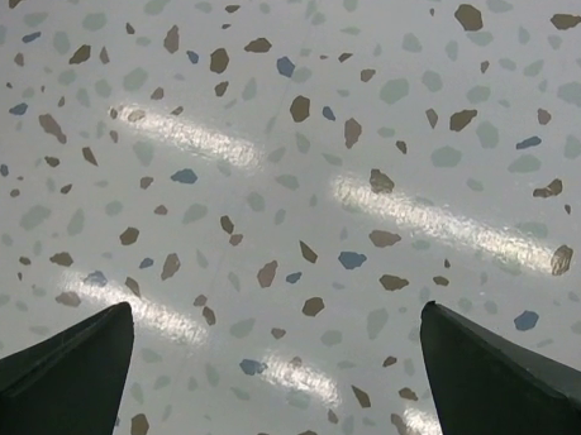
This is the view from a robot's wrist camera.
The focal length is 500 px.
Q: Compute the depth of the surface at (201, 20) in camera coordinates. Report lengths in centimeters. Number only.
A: 37.7
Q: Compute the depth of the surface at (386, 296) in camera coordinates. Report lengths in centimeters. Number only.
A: 33.9
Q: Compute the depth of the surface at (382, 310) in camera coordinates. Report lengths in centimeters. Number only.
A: 33.8
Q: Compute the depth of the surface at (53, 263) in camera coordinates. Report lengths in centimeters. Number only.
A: 37.4
